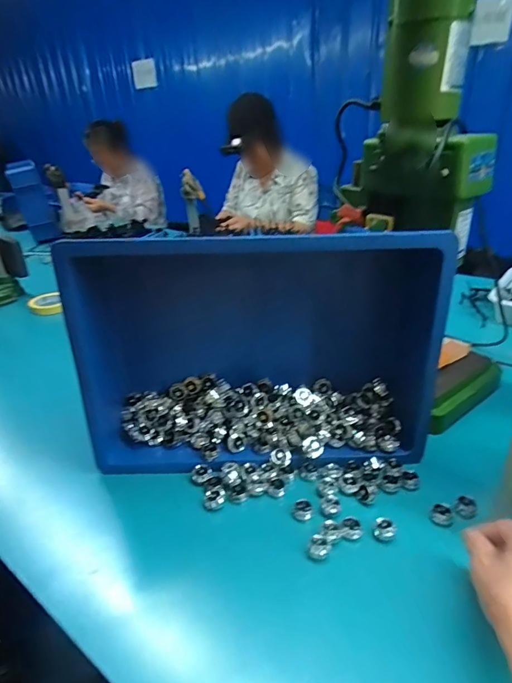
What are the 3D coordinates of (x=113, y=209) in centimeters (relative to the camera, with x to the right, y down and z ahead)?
(-89.6, -83.0, 256.4)

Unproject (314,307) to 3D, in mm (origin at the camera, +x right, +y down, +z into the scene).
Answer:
(93, -54, 641)

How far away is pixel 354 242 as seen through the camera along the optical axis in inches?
18.16

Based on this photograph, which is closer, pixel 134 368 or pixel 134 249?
pixel 134 249

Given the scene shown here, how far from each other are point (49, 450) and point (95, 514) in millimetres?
282

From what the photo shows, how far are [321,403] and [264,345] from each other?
13.7 centimetres

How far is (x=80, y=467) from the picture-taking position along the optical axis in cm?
146.8

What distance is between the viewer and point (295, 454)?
56.0cm

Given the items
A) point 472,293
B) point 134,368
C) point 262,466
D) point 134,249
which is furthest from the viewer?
point 472,293

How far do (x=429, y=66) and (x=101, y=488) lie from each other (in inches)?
57.90

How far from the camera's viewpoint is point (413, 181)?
61.6 centimetres

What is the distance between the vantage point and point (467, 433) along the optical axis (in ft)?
2.098

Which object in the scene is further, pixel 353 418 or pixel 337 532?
pixel 353 418

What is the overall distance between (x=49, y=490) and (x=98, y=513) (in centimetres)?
22.2

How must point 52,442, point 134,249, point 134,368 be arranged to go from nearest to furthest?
point 134,249 < point 134,368 < point 52,442

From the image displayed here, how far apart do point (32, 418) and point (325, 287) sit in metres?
1.254

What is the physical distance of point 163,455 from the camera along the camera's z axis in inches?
22.90

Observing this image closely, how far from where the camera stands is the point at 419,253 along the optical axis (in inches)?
23.18

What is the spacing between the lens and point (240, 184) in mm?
1934

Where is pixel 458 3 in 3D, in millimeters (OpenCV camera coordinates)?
(274, -458, 553)

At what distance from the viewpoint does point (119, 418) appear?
0.617m

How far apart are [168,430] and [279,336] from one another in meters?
0.228

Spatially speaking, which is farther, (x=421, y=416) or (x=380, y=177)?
(x=380, y=177)
